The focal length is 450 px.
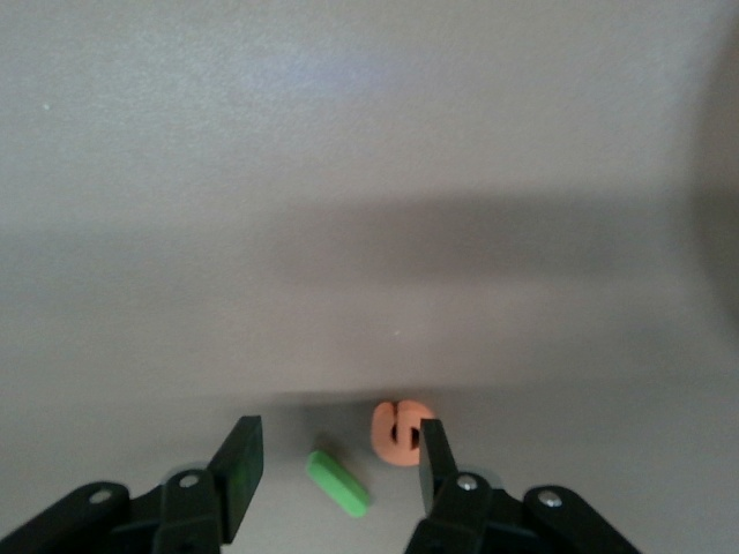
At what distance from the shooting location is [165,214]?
163mm

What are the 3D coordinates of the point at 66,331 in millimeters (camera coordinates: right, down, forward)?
(-122, 21, 176)

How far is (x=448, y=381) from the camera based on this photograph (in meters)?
0.174

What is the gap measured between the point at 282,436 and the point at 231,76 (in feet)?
0.453

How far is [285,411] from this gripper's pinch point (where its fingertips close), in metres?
0.030

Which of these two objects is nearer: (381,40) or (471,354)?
(381,40)

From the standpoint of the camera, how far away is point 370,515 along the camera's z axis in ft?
0.629

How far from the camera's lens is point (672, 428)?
174mm

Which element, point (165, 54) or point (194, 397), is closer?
point (165, 54)

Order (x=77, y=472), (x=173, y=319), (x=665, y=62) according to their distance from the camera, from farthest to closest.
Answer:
(x=77, y=472) → (x=173, y=319) → (x=665, y=62)

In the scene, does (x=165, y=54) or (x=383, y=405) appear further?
(x=383, y=405)

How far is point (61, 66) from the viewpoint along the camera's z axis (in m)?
0.151

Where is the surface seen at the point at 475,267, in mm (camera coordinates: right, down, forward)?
(37, -4, 162)

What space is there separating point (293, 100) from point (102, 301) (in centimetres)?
10.7

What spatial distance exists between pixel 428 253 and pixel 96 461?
6.61 inches

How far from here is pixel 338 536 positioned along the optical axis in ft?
0.641

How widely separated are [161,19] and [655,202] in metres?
0.178

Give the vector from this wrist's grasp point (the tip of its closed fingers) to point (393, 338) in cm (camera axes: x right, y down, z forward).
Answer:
(1.9, -3.7, 0.6)

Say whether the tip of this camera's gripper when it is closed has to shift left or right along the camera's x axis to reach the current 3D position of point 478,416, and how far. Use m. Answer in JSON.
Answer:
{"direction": "right", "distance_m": 0.053}

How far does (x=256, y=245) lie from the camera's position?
0.537ft

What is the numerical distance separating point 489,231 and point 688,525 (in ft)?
0.501

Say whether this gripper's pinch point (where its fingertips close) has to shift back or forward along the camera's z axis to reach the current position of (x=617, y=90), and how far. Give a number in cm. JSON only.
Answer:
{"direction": "back", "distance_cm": 1.9}

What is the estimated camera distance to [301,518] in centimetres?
19.4

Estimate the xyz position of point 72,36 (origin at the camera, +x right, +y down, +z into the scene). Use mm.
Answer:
(-101, -82, 149)

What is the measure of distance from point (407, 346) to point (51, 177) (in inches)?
5.71

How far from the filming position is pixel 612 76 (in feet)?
0.472

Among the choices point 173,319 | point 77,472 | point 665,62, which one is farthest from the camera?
point 77,472
